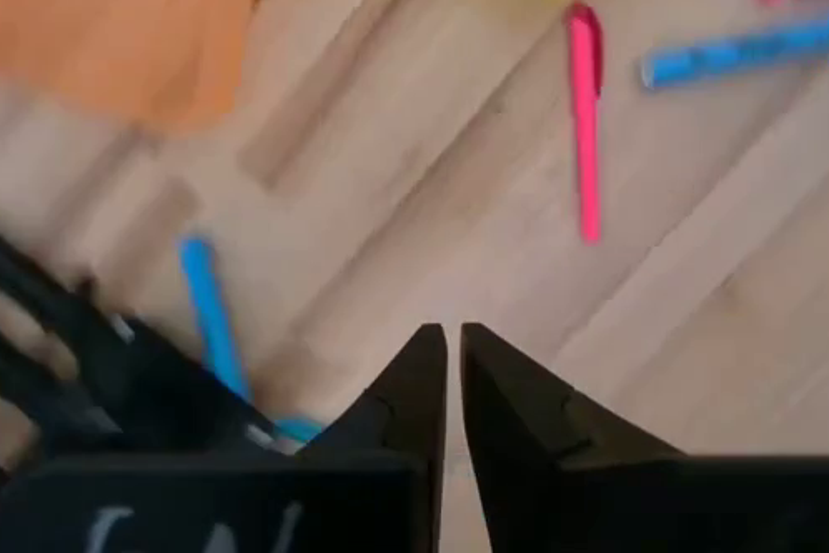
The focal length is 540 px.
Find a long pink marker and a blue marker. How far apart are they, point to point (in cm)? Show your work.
Long pink marker: at (585, 27), depth: about 30.5 cm
Blue marker: at (728, 55), depth: about 29.7 cm
Gap in the image plane: about 8.0 cm
Depth gap = 30.5 - 29.7 = 0.8 cm
Distance = sqrt(gap in the image plane^2 + depth gap^2) = sqrt(8.0^2 + 0.8^2) = 8.0 cm
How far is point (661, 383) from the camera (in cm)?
34.7
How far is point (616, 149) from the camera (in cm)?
32.3
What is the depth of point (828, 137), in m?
0.32
